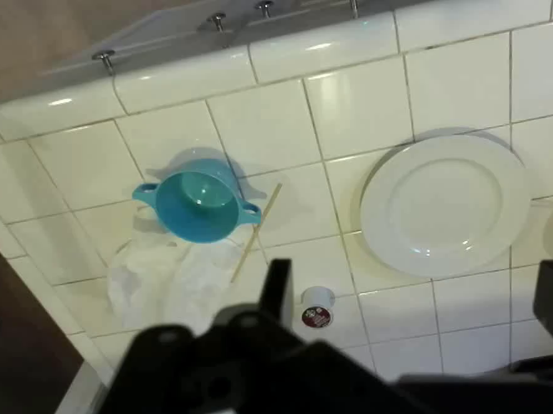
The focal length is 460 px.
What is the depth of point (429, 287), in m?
0.675
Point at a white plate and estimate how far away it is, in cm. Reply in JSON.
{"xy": [444, 202], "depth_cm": 58.2}
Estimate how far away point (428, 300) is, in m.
0.690
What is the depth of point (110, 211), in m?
0.602
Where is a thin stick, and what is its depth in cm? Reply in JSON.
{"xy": [278, 186], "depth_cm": 58.1}
